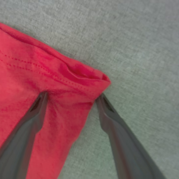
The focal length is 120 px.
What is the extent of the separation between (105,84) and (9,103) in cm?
8.8

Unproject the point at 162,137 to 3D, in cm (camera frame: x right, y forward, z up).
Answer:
(7.8, 14.3, -5.2)

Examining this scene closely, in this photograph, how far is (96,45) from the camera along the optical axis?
10.6 cm

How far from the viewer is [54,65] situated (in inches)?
3.77

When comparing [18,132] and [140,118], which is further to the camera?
[140,118]

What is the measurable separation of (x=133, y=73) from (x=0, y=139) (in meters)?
0.14

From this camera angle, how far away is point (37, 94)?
102 mm

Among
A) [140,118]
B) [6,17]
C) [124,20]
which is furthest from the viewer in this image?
[140,118]

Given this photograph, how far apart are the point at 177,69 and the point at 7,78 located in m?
0.16

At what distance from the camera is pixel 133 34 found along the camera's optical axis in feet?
0.36

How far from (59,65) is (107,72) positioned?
0.141 ft

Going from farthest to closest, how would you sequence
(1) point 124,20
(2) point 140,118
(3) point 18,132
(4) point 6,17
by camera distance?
(2) point 140,118
(1) point 124,20
(4) point 6,17
(3) point 18,132

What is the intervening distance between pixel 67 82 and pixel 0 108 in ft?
0.22

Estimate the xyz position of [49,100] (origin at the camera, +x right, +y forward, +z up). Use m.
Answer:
(-0.036, 0.105, -0.010)

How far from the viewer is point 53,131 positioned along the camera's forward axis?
0.367 feet

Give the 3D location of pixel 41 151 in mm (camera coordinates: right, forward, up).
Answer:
(-48, 114, -63)

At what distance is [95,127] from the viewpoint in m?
0.12

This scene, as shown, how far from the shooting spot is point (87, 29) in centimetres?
10.2

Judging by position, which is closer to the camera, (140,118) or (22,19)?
(22,19)

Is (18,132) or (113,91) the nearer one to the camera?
(18,132)

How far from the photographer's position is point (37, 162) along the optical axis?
11.6cm

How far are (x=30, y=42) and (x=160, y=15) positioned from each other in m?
0.12

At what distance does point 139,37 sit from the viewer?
0.11 m
